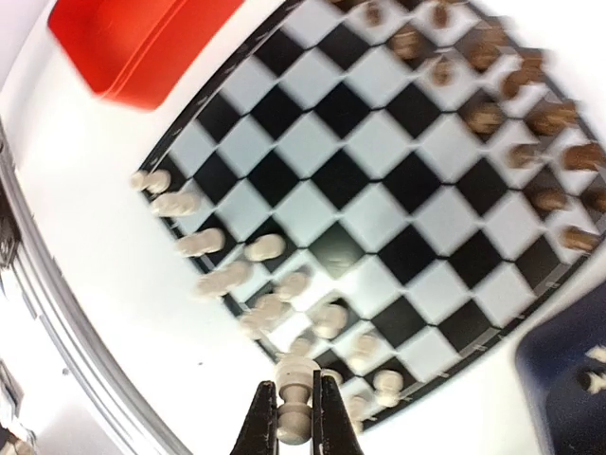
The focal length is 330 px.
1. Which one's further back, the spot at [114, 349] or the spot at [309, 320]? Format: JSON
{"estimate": "spot at [114, 349]"}
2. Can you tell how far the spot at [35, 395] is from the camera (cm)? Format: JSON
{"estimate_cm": 39.4}
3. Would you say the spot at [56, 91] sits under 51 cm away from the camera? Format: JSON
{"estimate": true}
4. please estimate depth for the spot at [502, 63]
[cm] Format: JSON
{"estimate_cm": 16.1}
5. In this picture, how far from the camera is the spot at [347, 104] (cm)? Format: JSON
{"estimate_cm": 19.4}
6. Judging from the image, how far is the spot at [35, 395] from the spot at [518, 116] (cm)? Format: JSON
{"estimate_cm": 74.0}
